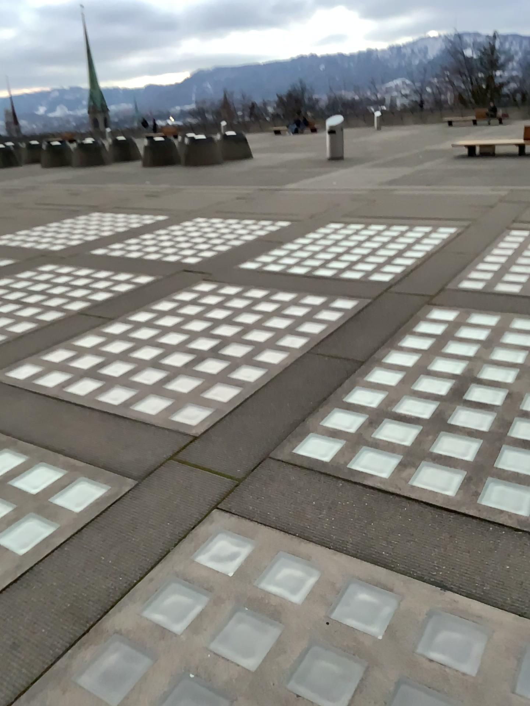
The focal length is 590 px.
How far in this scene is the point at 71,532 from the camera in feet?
7.36

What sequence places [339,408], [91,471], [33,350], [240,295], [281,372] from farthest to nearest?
[240,295] > [33,350] > [281,372] > [339,408] > [91,471]

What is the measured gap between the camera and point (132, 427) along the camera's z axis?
9.79 feet

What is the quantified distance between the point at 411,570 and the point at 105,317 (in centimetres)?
334

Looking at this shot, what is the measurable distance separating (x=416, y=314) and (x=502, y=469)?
1.90 m

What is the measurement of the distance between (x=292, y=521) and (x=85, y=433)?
1270mm

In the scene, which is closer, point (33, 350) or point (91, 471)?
point (91, 471)

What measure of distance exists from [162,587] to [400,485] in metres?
1.01

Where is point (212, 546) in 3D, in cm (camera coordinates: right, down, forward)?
(-19, 73, 213)

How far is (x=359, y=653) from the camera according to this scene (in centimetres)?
167

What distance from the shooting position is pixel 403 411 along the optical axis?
2.95 meters

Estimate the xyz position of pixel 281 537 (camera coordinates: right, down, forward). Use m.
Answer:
(0.06, 0.70, 2.14)

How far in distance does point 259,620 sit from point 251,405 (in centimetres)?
141

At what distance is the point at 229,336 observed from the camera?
13.4 feet

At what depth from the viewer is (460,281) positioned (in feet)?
15.6

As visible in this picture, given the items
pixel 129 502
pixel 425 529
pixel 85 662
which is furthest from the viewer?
pixel 129 502

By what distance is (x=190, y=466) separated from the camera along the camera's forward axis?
2.62 meters

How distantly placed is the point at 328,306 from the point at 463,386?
1573 mm

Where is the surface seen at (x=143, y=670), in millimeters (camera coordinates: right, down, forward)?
(-343, 927, 1679)

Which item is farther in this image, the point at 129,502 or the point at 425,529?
the point at 129,502

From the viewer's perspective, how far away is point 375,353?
143 inches

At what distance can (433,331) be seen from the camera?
3.87 metres
